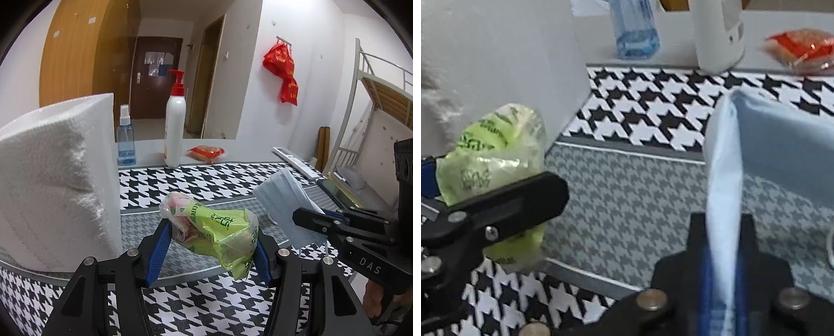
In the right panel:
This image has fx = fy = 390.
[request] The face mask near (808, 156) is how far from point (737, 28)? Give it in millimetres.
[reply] Straight-line distance, point (737, 28) to the face mask near (808, 156): 230 mm.
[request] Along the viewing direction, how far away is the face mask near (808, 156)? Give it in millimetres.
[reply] The face mask near (808, 156) appears at a camera distance of 140 mm.
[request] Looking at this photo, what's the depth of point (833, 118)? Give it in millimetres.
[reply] The camera sees point (833, 118) at a depth of 261 mm.
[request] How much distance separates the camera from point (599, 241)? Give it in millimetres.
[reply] The camera sees point (599, 241) at a depth of 237 mm.
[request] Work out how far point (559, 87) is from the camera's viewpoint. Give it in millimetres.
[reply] The z-distance from the camera to point (559, 87) is 325 mm.
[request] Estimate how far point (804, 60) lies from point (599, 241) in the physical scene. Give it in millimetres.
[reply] The real-world distance between point (599, 241) and point (804, 60) is approximately 229 mm.
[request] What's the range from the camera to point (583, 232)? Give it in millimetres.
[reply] The picture puts point (583, 232) at a depth of 246 mm.
